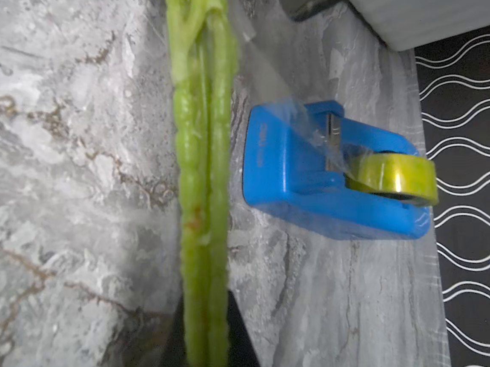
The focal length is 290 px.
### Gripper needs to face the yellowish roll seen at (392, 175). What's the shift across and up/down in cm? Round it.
9 to the right / 1 up

